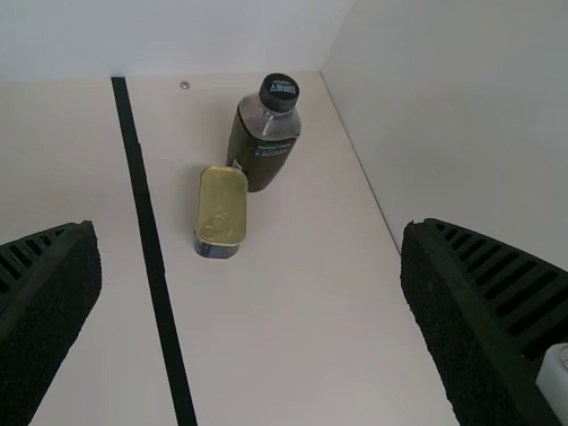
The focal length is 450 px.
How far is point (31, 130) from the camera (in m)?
0.536
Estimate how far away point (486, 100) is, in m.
0.443
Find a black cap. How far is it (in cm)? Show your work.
Location: (278, 90)
Opposite edges: (260, 93), (298, 93)
Size in the image = 298 − 260 = 38 px
Real size ≈ 4.0 cm
Distance = focal length × real size ÷ size in the image = 450 × 4.0 ÷ 38 = 47.4 cm
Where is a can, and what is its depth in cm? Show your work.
Location: (220, 224)
Opposite edges: (219, 258), (222, 166)
Size in the image = √((222 − 219)² + (258 − 166)²) = 92 px
Real size ≈ 10.7 cm
Distance = focal length × real size ÷ size in the image = 450 × 10.7 ÷ 92 = 52.3 cm
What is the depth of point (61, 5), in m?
0.497
